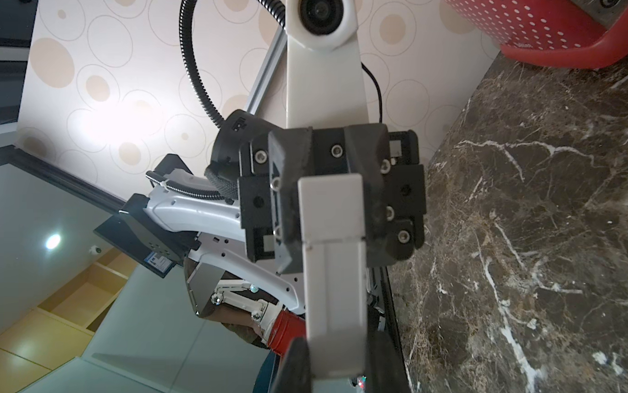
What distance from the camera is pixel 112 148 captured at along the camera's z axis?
0.830 meters

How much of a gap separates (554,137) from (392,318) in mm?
358

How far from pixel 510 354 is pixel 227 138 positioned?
321 mm

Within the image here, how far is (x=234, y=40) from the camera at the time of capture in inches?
27.40

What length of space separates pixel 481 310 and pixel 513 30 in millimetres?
336

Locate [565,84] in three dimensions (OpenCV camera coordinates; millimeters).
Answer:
(328, -136, 363)

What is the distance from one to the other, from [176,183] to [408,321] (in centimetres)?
38.4

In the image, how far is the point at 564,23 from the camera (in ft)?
0.951

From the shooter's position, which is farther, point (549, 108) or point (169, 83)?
point (169, 83)

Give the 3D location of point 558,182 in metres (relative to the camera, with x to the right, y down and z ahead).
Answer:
(0.269, -0.014, 0.315)

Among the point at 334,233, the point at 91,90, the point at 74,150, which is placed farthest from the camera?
the point at 74,150

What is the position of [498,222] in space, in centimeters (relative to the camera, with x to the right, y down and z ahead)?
(24.0, 3.0, 38.0)

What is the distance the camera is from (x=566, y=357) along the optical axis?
24.2 centimetres

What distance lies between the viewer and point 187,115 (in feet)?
2.551

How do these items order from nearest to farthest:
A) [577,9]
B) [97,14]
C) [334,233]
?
[334,233]
[577,9]
[97,14]

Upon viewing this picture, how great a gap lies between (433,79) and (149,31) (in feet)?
2.172

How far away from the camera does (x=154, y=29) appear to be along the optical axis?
2.330 ft

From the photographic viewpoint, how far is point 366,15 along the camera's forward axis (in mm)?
645

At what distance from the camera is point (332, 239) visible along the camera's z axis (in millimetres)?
87

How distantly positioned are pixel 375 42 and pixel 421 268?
463 millimetres

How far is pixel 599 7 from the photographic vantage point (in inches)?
10.72

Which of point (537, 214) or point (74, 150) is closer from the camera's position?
point (537, 214)

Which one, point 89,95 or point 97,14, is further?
point 89,95
